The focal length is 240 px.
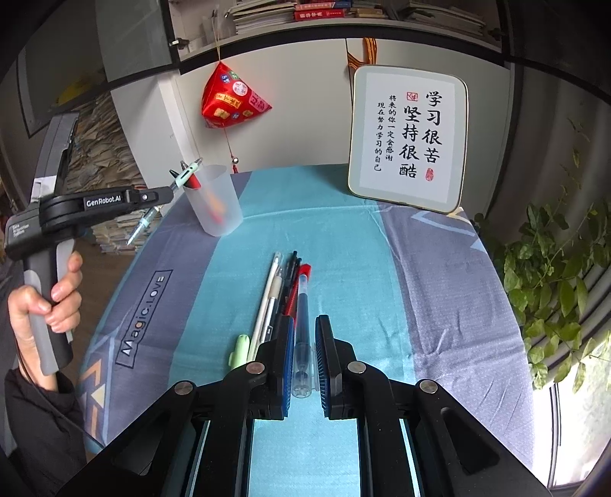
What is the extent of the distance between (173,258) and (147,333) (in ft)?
0.445

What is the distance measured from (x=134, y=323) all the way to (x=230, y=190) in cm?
24.1

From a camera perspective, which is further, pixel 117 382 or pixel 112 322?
pixel 112 322

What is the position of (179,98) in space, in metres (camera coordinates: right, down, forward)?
(-0.399, -0.521, 0.544)

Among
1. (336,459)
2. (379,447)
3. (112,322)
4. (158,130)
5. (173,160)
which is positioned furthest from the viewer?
(173,160)

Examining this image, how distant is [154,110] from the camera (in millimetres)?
516

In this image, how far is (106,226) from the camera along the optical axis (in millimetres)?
1097

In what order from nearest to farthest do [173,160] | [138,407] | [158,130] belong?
[138,407] < [158,130] < [173,160]

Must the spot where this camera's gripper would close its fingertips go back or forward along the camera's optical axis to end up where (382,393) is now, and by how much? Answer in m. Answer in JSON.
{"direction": "back", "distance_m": 0.070}

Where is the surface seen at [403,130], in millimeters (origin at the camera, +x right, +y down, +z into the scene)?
(158, -207, 307)

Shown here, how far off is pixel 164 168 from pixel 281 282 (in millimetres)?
710

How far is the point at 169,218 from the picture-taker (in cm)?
42.6

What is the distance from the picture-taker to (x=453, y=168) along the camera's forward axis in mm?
294

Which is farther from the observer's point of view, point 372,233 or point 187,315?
point 372,233

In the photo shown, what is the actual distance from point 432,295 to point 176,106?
835 mm

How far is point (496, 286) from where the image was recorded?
225mm

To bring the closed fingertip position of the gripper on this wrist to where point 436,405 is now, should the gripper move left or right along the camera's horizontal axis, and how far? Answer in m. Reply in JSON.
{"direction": "right", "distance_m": 0.037}

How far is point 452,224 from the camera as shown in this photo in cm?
31.1

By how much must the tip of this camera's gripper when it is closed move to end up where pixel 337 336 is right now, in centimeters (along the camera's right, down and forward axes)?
(3.3, 3.8, 9.5)

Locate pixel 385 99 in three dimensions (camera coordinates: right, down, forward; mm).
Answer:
(133, -260, 298)

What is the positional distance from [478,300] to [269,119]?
0.674 meters

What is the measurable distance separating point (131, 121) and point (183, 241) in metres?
0.608

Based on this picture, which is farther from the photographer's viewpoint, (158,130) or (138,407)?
(158,130)

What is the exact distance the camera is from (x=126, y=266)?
117.4cm

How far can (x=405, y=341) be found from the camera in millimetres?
207

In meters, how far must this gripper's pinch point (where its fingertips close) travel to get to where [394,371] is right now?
0.120

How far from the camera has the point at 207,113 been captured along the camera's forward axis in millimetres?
441
